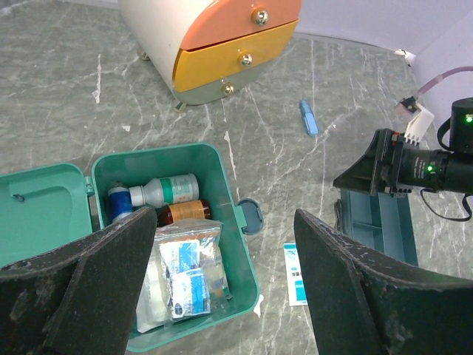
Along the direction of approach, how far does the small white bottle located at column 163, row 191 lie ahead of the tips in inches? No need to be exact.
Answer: 7 inches
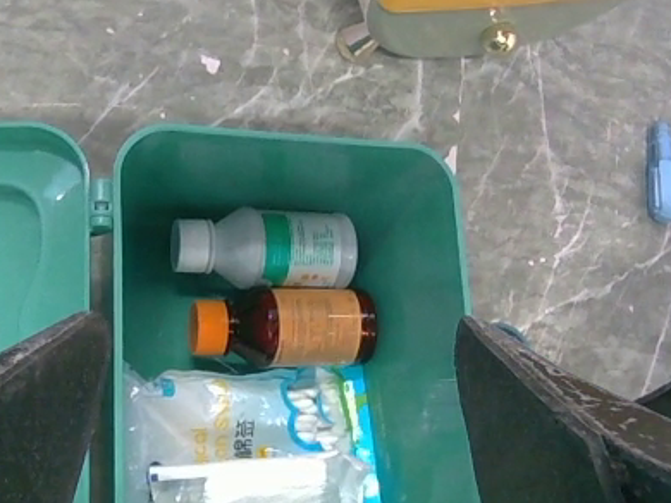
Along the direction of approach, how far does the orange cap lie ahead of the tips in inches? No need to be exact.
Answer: 4 inches
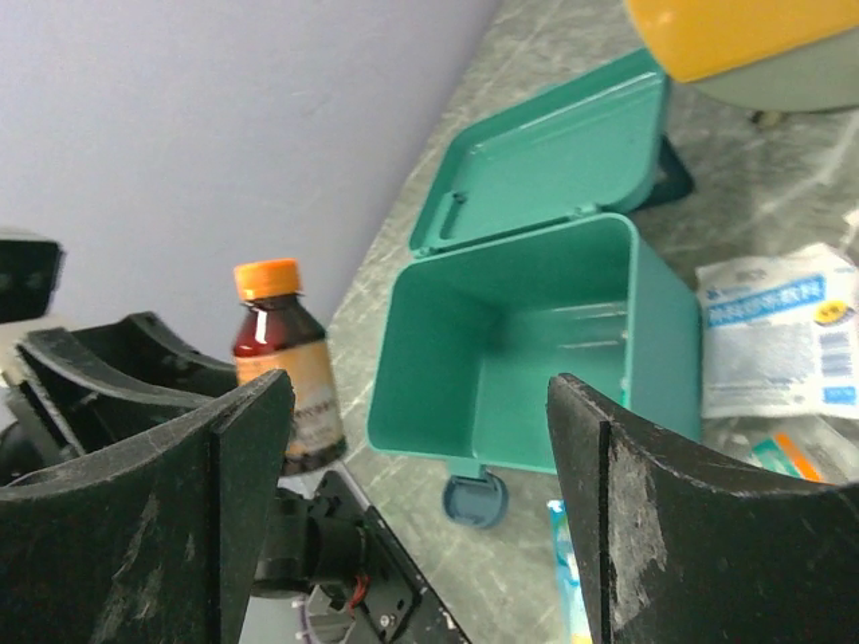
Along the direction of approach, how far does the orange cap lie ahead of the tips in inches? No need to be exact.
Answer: 3 inches
